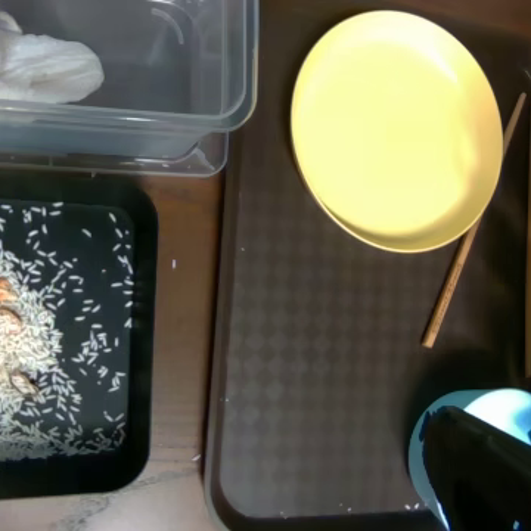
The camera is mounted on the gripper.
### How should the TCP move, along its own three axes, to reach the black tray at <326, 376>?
9.5 cm to the right / 16.2 cm down / 21.7 cm forward

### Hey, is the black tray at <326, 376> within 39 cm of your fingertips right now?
Yes

